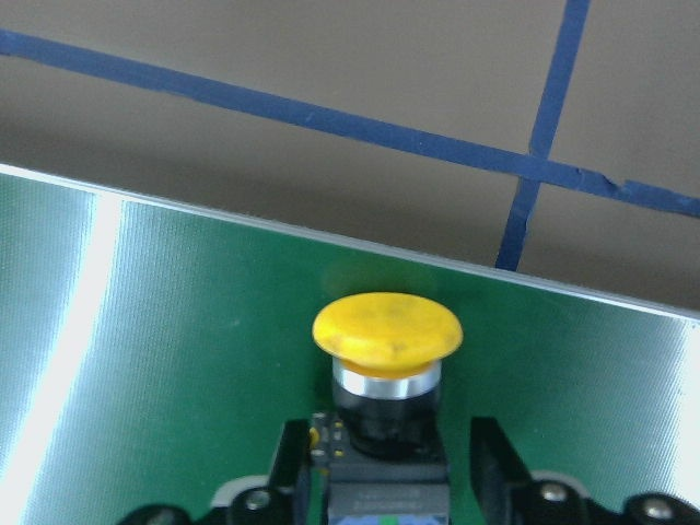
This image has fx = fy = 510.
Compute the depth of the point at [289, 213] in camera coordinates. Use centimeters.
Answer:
about 22.1cm
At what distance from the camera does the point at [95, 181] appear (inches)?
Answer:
about 8.5in
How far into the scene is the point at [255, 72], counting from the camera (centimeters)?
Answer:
about 21.2cm
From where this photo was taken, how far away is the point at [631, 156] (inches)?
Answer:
about 8.8in
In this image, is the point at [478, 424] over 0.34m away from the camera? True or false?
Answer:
false
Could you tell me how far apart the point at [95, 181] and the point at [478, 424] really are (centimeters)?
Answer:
about 18.0cm
